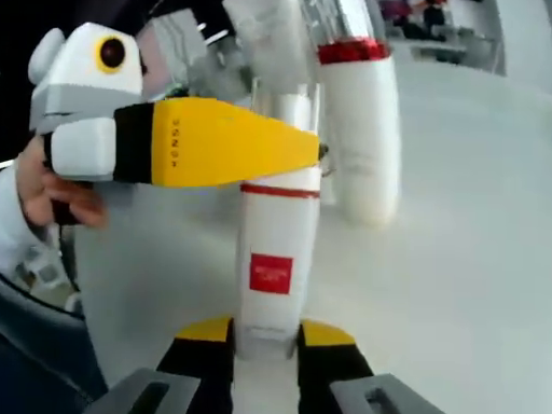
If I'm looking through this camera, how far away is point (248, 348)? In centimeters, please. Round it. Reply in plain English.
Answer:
Estimated at 9 cm.
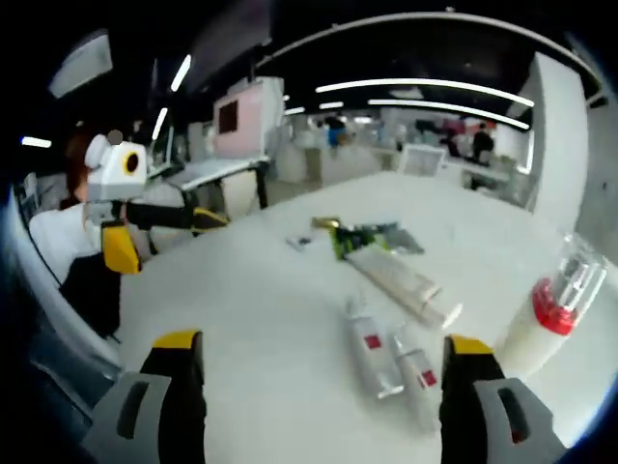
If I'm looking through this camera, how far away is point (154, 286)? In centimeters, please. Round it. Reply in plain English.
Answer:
Estimated at 26 cm.
